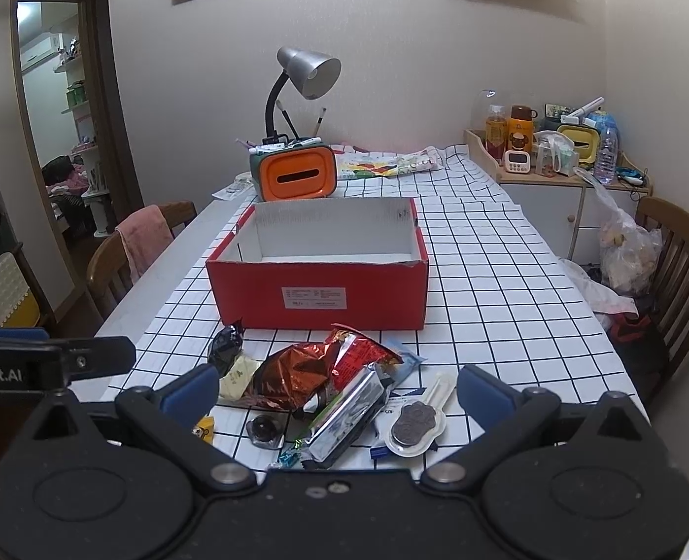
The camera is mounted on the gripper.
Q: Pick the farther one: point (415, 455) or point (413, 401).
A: point (413, 401)
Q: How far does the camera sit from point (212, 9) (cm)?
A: about 94.8 centimeters
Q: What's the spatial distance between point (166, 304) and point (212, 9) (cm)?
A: about 105.5 centimeters
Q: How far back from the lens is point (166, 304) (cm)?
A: about 57.4 centimeters
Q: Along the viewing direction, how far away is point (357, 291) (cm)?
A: about 45.0 centimeters
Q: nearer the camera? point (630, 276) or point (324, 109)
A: point (630, 276)
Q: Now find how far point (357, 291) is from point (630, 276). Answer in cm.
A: about 90.2 centimeters
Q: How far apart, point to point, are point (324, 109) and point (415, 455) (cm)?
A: about 113.7 centimeters
